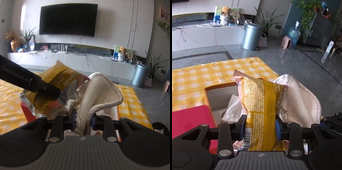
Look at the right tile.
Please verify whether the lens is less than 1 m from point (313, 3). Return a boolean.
false

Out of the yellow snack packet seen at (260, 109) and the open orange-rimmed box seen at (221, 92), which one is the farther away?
the open orange-rimmed box

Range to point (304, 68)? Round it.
1.8 m

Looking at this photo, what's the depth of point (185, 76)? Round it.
0.5 m

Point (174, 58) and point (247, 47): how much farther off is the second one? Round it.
0.6 m

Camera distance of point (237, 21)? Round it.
1.7 m

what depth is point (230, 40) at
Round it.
1.8 m

